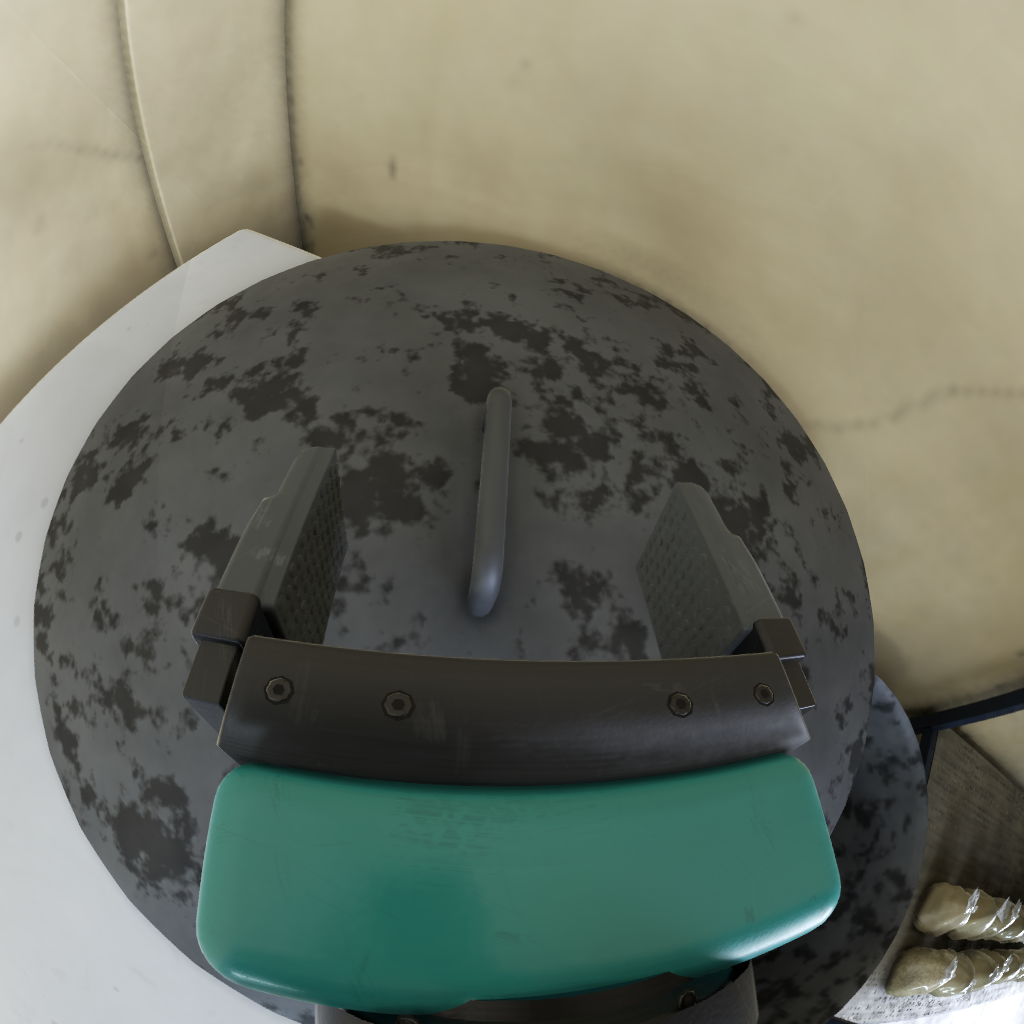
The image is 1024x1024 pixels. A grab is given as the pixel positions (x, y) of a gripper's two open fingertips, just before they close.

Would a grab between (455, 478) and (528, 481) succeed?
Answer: Yes

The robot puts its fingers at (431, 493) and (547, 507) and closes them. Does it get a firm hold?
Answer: Yes

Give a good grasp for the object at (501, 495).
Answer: [[455, 503], [523, 509]]

